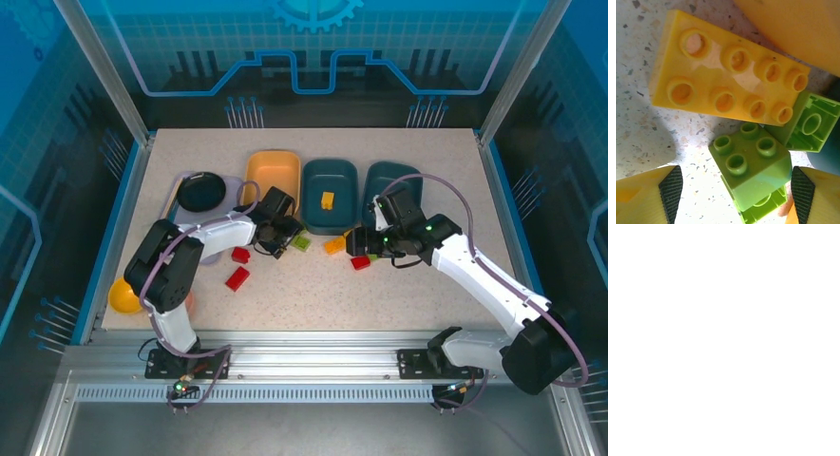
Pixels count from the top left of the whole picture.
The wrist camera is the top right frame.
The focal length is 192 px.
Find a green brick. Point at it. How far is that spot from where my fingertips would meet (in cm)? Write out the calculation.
Where the fingertips would meet: pixel (736, 176), depth ~ 9.3 cm
Green brick: pixel (749, 166), depth ~ 8.6 cm
Forward = object depth - fingertip depth = 8.6 - 9.3 = -0.7 cm
Right of the fingertips ~ 0.5 cm
Down from the fingertips ~ -0.7 cm
Distance = sqrt(forward**2 + right**2 + down**2) = sqrt((-0.7)**2 + 0.5**2 + (-0.7)**2) = 1.1 cm
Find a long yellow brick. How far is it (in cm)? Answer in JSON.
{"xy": [729, 88], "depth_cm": 7.3}
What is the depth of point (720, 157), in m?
0.10
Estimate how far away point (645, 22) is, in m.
0.07
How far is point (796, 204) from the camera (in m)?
0.09
